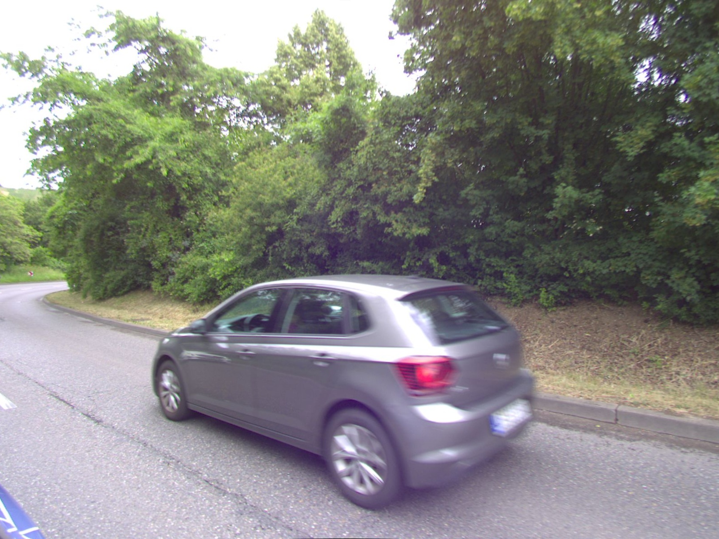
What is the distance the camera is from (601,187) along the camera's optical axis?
23.4 feet

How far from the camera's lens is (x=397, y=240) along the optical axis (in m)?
9.22

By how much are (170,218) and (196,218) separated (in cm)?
106

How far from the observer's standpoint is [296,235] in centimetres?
1056

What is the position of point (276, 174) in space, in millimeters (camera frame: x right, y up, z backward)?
(-2049, 2267, -10919)

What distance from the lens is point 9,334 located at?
11053 millimetres

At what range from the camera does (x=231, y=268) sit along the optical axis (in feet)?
40.0

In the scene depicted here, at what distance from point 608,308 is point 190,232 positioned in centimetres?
1267

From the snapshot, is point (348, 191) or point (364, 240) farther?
point (364, 240)

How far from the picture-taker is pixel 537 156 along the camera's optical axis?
7.79 metres

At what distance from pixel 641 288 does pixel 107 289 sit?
20896mm

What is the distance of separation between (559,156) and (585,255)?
4.80ft

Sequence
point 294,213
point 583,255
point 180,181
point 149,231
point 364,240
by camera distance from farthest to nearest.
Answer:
point 149,231, point 180,181, point 294,213, point 364,240, point 583,255

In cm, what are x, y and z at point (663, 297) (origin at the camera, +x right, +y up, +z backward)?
(436, -38, -655)

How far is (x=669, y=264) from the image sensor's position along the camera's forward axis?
238 inches

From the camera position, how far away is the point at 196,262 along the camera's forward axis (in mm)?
12816

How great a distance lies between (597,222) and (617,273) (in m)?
0.89

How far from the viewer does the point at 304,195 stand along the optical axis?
10.1 metres

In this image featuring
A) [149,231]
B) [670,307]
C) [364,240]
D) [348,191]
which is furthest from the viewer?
[149,231]

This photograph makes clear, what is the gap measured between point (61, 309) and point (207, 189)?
9205 mm

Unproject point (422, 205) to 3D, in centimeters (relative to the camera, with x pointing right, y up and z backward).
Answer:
(111, 109, -792)

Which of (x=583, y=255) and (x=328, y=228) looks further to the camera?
(x=328, y=228)

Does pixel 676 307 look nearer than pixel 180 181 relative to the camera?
Yes
